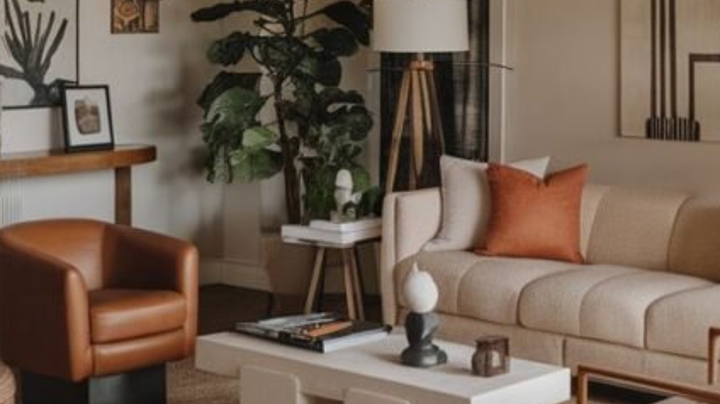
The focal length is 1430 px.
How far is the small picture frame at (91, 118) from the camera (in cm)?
707.0
